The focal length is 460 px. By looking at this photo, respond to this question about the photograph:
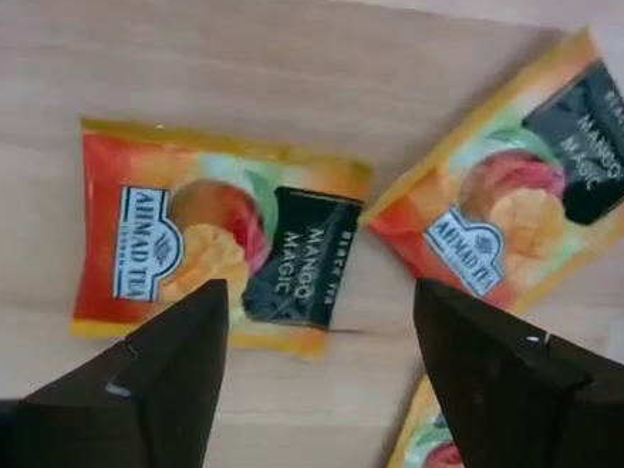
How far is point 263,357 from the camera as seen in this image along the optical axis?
0.149 metres

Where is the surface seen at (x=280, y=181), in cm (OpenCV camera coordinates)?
(-0.9, -1.4, 12.5)

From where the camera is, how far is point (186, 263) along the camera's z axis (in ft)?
0.419

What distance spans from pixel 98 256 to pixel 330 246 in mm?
64

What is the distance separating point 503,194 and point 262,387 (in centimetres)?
9.6

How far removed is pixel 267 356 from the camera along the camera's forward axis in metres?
0.149

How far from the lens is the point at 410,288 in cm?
14.6

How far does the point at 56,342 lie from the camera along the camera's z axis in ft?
0.449

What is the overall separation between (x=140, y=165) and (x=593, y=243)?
136mm

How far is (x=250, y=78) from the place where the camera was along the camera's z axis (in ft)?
0.386

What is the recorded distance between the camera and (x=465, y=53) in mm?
123

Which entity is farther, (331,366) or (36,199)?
(331,366)

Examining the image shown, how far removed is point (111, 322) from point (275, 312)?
1.88 inches

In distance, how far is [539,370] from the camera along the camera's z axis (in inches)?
2.72

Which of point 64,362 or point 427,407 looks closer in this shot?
point 64,362

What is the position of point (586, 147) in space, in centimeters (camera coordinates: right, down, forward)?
(7.7, -2.4, 13.3)

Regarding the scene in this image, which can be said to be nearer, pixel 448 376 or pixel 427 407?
pixel 448 376
